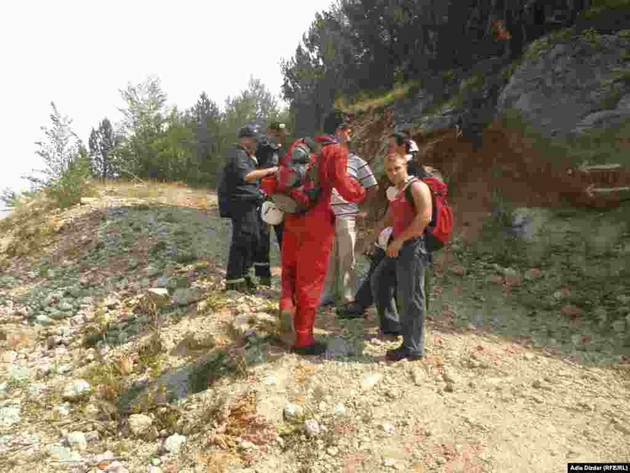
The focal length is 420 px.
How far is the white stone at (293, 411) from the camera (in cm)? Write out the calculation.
Edges: (282, 412), (304, 412)
Real size ≈ 14.8 cm
Size in pixels = 304 - 282 = 22 px
Depth = focal length * real size / size in pixels = 420 * 14.8 / 22 = 282.5 cm
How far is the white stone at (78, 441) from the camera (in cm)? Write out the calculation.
Edges: (66, 440), (87, 440)
Real size ≈ 14.3 cm
Size in pixels = 87 - 66 = 21 px
Depth = focal length * real size / size in pixels = 420 * 14.3 / 21 = 286.0 cm
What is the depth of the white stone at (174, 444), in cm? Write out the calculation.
Edges: (179, 434), (167, 452)
Real size ≈ 14.0 cm
Size in pixels = sqrt((179 - 167)^2 + (452 - 434)^2) = 22 px
Depth = focal length * real size / size in pixels = 420 * 14.0 / 22 = 267.3 cm
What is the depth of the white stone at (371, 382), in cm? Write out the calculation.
Edges: (361, 389), (380, 373)
Real size ≈ 18.2 cm
Size in pixels = sqrt((380 - 361)^2 + (389 - 373)^2) = 25 px
Depth = focal length * real size / size in pixels = 420 * 18.2 / 25 = 305.8 cm
